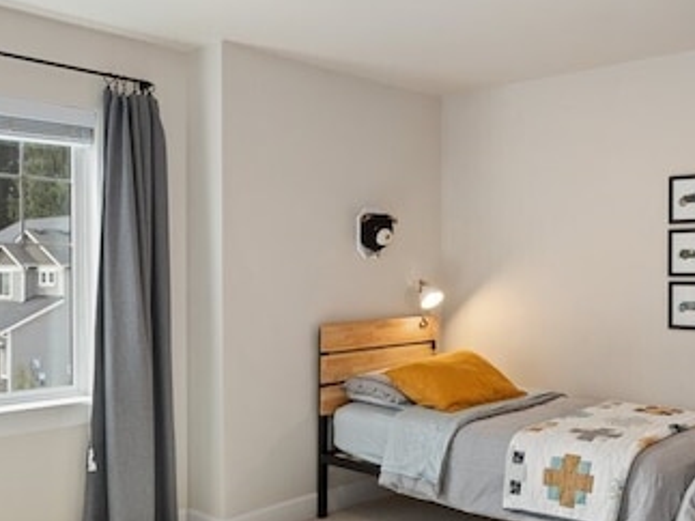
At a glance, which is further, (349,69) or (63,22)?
(349,69)

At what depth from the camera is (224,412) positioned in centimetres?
390

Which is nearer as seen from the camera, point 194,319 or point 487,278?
point 194,319

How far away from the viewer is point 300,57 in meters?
4.13

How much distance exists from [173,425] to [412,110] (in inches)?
90.4

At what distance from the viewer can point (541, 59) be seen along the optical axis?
4139 millimetres

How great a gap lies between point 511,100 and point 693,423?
217cm

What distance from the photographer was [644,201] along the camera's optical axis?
4.13 meters

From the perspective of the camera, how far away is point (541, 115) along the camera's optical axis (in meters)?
4.56

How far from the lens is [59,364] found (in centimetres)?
385

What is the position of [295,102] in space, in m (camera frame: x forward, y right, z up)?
(4.21, -0.26, 0.82)

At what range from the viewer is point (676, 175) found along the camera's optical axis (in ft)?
13.1

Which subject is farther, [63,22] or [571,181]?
[571,181]

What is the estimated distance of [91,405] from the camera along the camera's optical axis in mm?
3754

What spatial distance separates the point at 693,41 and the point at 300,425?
2.76m

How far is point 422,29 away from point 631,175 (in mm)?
1425

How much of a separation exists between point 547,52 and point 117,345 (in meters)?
2.52

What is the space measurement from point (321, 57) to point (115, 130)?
108cm

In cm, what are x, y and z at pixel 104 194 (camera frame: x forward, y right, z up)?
(377, -109, 30)

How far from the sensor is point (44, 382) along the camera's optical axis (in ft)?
12.5

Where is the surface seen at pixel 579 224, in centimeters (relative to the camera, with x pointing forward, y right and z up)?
(440, 131, 20)
